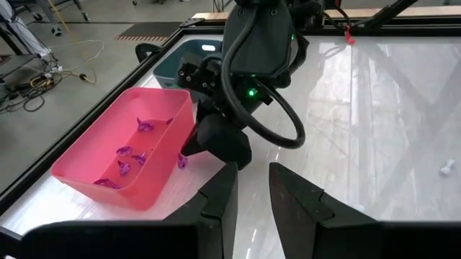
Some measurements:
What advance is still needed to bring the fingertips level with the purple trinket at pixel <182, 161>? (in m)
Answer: 0.218 m along the approach axis.
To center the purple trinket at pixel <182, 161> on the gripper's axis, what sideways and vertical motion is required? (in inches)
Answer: It's 3.4 in left and 4.2 in down.
